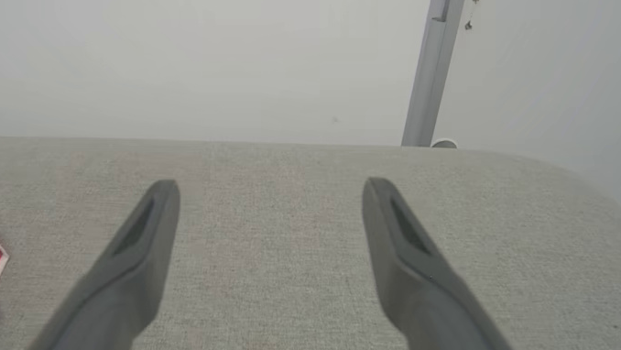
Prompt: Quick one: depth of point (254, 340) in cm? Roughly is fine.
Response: about 26 centimetres

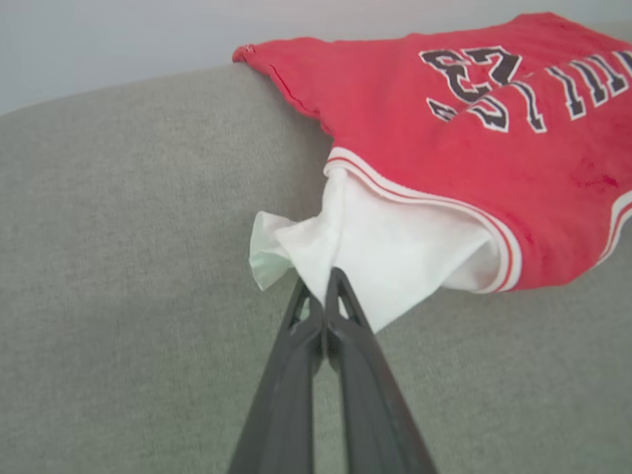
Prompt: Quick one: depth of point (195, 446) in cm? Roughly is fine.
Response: about 18 centimetres

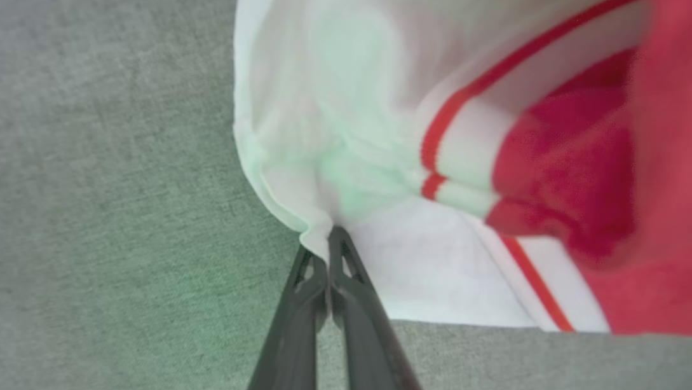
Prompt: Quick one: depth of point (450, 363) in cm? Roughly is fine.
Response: about 12 centimetres

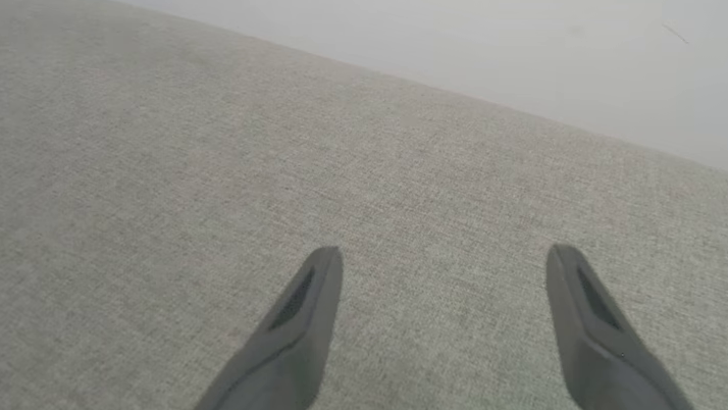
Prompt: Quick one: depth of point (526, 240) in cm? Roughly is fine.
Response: about 20 centimetres

